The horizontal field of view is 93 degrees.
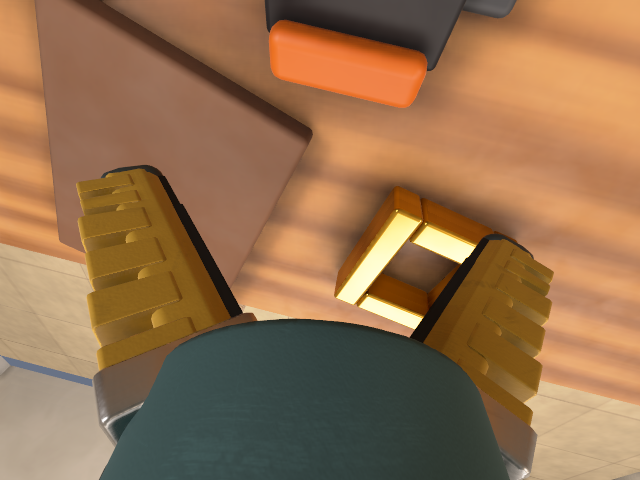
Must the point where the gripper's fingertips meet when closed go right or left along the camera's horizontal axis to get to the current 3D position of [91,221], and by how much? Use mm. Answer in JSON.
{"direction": "left", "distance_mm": 58}

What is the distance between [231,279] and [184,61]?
0.524 feet

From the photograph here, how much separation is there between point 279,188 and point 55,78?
137 mm

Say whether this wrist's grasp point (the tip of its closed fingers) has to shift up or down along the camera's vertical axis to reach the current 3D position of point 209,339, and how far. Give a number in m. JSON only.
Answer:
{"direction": "down", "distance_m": 0.018}

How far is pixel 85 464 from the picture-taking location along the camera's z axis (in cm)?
254.6

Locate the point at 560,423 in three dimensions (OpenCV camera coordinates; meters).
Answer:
(1.494, 1.140, 1.901)

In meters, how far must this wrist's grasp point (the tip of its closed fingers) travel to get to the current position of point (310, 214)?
0.111

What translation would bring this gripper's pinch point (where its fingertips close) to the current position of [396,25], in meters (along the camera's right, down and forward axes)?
(0.030, -0.086, 0.007)

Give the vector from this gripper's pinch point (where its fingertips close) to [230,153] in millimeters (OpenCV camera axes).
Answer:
(-55, -49, 64)

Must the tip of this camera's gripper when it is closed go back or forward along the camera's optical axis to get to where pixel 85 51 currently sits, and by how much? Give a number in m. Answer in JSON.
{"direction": "forward", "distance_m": 0.041}

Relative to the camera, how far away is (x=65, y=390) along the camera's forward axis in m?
2.915

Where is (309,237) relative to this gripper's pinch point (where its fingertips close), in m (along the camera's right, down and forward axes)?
(-0.010, 0.000, 0.124)

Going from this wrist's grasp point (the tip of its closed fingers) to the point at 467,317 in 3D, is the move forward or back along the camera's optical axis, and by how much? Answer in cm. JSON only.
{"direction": "back", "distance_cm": 4.2}

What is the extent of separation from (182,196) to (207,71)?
0.270ft

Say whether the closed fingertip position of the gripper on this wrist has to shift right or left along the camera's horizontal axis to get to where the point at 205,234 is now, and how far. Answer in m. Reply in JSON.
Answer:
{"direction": "left", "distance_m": 0.087}

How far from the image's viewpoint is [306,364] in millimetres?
41

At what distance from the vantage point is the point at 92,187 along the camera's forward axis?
8.6cm

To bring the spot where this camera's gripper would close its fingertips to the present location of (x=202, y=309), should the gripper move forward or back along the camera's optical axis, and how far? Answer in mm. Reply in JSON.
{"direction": "back", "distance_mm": 55}

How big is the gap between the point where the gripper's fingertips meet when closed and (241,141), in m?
0.092

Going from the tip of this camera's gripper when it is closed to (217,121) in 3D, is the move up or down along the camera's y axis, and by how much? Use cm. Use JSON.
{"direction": "up", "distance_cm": 6.4}
